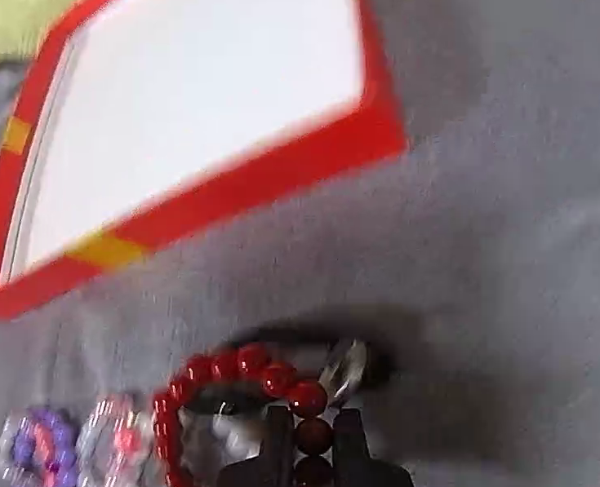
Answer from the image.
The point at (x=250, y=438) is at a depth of 12.9 cm.
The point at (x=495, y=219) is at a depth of 13.8 cm.
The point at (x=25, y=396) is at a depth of 21.7 cm.
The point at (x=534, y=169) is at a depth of 13.9 cm.
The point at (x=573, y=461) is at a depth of 10.0 cm.
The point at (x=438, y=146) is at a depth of 15.9 cm.
